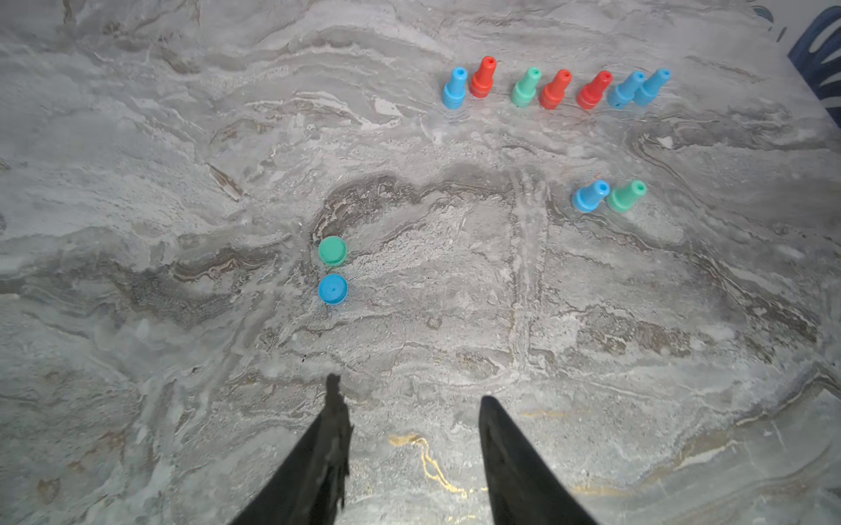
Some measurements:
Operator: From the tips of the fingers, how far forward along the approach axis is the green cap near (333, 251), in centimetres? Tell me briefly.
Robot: Around 18.5 cm to go.
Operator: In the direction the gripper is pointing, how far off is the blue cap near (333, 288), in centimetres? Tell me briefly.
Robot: Close to 16.0 cm.
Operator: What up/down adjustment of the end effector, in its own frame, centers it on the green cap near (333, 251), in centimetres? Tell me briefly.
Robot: It's 4.1 cm down.
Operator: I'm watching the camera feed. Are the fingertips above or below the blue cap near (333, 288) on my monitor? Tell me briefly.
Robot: In the 2D image, the fingertips are below the blue cap near (333, 288).
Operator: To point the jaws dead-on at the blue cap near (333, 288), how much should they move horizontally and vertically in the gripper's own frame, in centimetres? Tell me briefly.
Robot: Move 7.3 cm left and 6.3 cm down.
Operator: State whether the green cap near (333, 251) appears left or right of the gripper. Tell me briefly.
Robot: It's left for the green cap near (333, 251).
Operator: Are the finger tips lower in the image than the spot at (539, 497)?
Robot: No.
